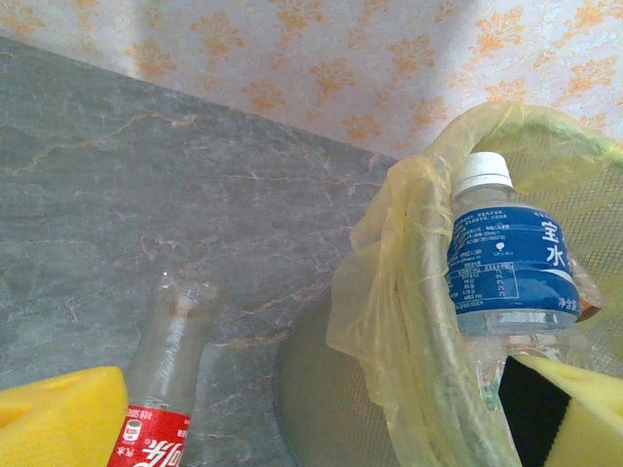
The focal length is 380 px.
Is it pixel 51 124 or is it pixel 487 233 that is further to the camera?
pixel 51 124

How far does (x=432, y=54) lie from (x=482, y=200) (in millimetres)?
326

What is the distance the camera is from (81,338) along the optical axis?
335 millimetres

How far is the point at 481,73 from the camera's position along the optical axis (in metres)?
0.461

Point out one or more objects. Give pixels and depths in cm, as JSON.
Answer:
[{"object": "red-label bottle", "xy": [161, 390], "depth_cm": 29.8}]

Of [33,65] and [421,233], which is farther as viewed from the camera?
[33,65]

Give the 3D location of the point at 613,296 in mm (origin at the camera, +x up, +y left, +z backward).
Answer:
(-48, -236, -291)

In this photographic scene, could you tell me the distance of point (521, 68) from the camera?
17.84 inches

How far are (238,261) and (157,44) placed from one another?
0.886 ft

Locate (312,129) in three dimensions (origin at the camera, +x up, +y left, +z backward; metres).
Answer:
(0.151, -0.009, -0.551)

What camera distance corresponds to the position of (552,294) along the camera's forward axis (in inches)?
6.30

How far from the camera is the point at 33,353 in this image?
1.039 feet

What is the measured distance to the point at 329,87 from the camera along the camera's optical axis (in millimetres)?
486

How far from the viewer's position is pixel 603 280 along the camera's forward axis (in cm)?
29.4

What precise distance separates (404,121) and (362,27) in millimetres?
153

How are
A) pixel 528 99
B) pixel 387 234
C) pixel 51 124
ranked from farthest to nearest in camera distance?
pixel 528 99 > pixel 51 124 > pixel 387 234

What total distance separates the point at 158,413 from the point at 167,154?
0.946 ft

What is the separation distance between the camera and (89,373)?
85 millimetres
